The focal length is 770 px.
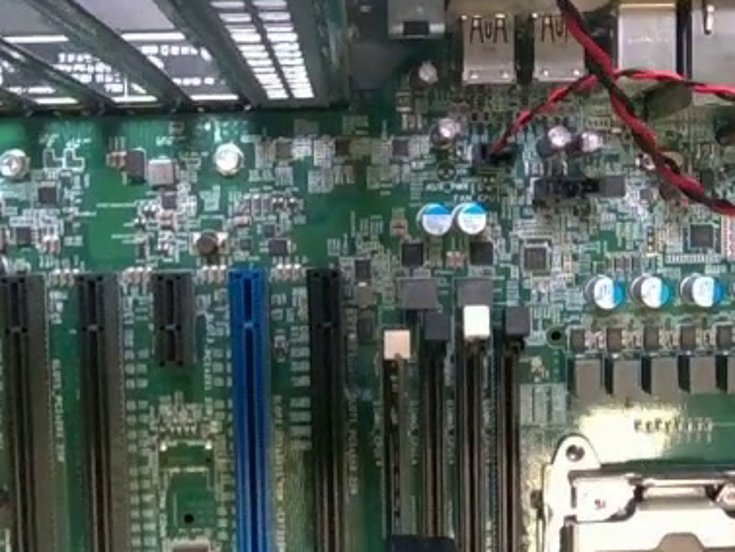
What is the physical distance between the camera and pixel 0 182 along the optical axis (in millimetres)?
207

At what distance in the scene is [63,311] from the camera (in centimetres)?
20.9

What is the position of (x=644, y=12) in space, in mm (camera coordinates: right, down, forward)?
(65, -62, 179)

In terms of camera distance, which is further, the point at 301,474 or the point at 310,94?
the point at 301,474

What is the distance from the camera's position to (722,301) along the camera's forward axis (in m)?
0.211

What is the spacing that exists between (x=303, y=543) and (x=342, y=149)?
109mm

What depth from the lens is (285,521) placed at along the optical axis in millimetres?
213

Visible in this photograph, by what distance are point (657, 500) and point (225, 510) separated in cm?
11.9

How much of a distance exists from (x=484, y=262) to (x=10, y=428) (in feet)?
0.444

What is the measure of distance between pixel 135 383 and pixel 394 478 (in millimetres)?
76

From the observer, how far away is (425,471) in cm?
21.0

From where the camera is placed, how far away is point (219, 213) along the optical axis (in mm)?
209

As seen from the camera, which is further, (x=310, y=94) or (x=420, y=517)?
(x=420, y=517)

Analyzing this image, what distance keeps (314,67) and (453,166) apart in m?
0.061

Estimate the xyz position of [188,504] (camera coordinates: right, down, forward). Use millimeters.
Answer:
(-50, 63, 213)

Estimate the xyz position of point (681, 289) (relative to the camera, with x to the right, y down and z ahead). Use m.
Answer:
(0.085, 0.004, 0.209)

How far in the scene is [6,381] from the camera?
20.3 cm

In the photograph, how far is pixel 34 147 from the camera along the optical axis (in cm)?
20.7

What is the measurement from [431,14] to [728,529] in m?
0.157

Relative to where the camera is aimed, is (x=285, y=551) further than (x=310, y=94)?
Yes

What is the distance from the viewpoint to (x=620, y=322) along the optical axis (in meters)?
0.211
